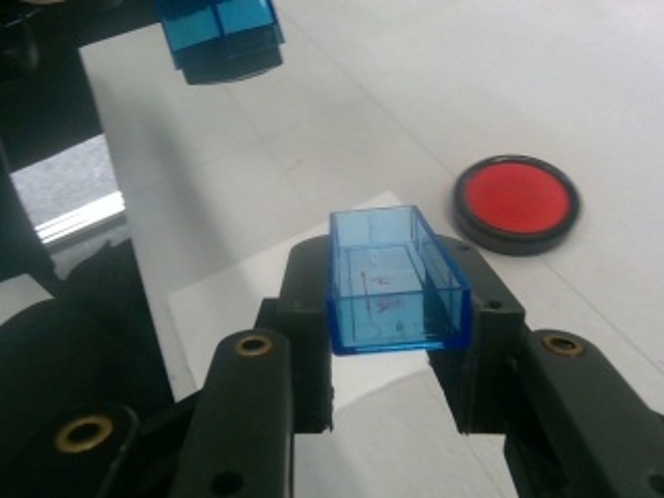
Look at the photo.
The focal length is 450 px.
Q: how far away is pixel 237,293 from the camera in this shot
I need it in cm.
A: Roughly 25.1cm.
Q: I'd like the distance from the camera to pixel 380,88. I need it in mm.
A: Pixel 380,88 sits about 354mm away.
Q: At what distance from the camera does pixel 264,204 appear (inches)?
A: 11.4in from the camera.
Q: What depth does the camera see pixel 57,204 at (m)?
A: Around 1.321m.
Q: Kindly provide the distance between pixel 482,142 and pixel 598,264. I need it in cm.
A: Somewhere around 11.3cm.
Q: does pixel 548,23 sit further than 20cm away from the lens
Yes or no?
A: Yes.
